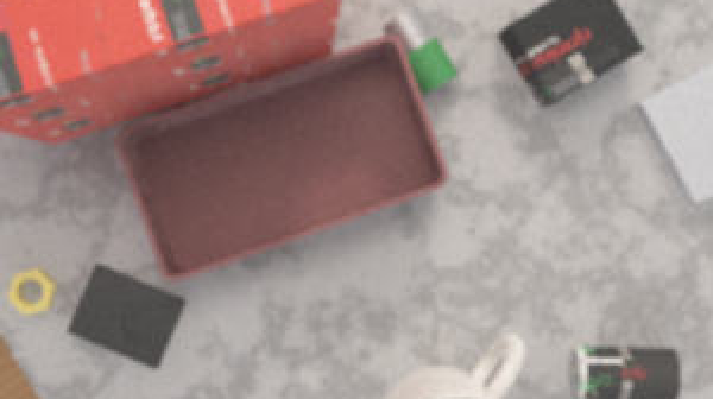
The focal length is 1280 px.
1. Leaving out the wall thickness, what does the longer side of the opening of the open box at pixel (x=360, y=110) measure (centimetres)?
16.9
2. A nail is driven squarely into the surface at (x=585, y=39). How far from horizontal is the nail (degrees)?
90
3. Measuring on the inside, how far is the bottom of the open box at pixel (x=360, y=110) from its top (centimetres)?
6.4
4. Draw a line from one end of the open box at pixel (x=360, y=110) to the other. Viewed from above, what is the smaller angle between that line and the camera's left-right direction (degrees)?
20
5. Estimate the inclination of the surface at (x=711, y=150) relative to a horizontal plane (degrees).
0
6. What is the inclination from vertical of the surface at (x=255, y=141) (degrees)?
90
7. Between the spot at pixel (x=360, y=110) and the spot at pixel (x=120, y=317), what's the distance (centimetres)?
19.8
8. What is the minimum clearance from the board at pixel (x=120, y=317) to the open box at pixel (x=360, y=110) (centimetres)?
1.3
